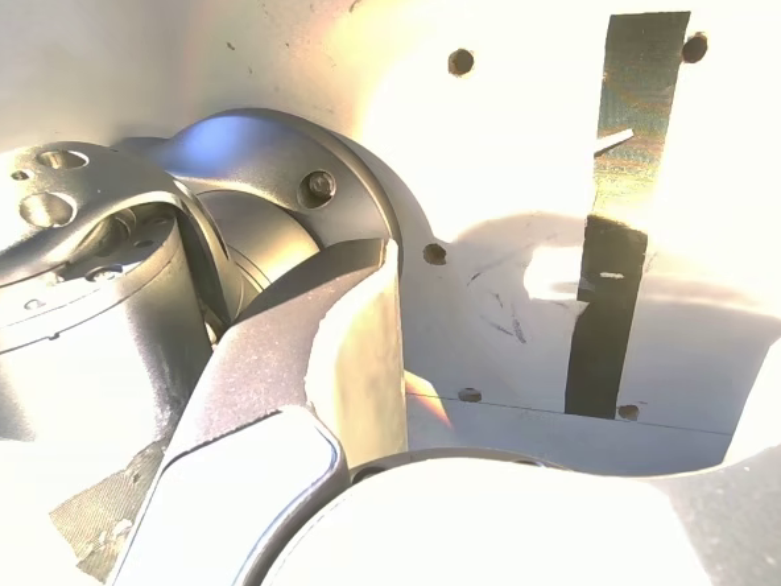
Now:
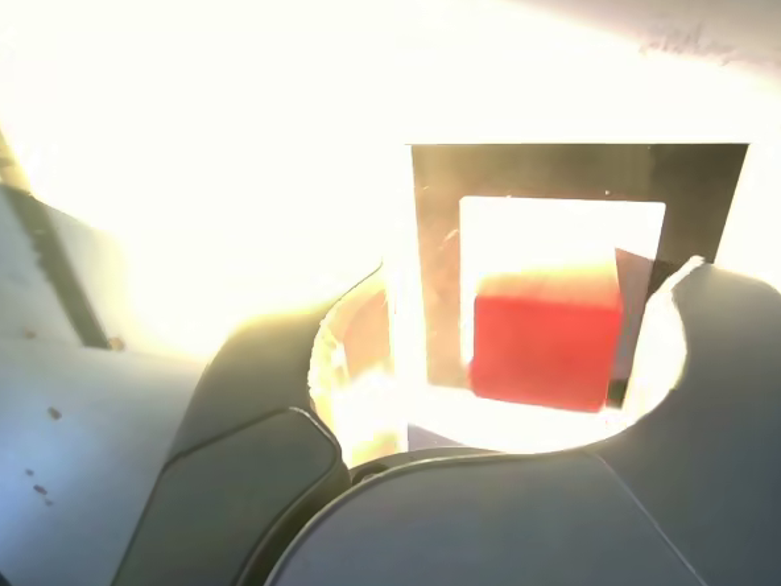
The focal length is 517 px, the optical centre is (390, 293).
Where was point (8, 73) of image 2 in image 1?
[736, 68]
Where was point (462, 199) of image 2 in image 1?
out of view
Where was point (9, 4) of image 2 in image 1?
out of view
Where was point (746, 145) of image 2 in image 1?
out of view
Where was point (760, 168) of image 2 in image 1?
out of view
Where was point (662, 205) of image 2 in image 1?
out of view
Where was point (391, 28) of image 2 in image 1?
out of view
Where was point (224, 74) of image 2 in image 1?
out of view
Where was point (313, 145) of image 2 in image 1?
out of view
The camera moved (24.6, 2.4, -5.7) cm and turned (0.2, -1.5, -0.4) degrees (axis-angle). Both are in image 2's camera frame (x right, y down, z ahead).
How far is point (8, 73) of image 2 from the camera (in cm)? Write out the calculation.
Match in image 1: (736, 68)
Lens distortion: small
With the camera's turn undone = (736, 68) rotated by (-0.2, 1.5, 0.4) degrees = (757, 69)
Disparity in x = 757 - 8 = 749 px
Pixels from centre = 757 - 390 = 367 px
Depth = (focal length * move right - pixels from centre * move ahead) / disparity = (517 * 24.6 - 367 * (-5.7)) / 749 = (12718.2 - (-2091.9)) / 749 = 14810.1 / 749 = 19.8 cm
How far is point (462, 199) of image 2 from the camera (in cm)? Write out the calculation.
Match in image 1: out of view, so can't triangulate
Depth: about 17.1 cm
